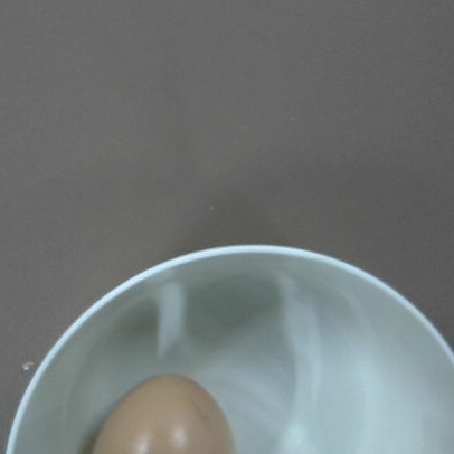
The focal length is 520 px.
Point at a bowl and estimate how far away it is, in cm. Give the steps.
Pixel: (387, 366)
Opposite edges: (51, 350), (450, 350)
Span in the image = 450 - 51 = 399 px
Actual span: about 10.9 cm
Depth = focal length * actual span / span in the image = 520 * 10.9 / 399 = 14.2 cm
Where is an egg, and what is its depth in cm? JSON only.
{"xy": [164, 422], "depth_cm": 15.1}
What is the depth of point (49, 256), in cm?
17.3
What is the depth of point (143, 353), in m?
0.166
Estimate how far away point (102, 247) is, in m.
0.174
